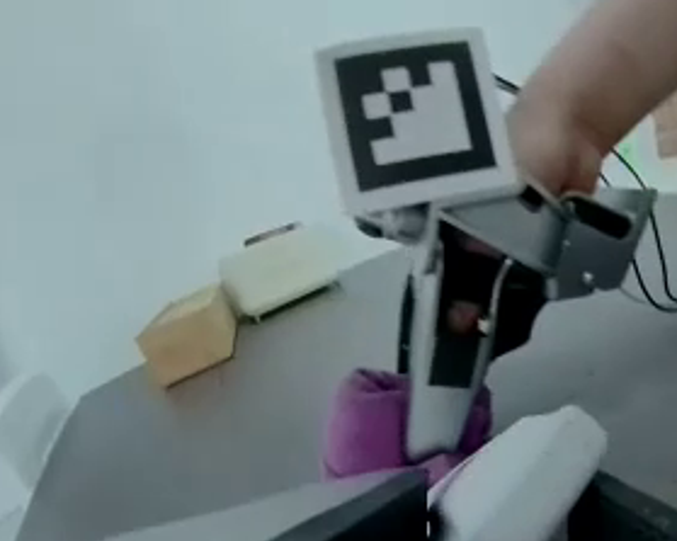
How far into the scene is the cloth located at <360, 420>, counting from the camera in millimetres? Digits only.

174

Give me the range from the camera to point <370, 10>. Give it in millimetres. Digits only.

856

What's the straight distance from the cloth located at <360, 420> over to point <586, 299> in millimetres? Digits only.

276

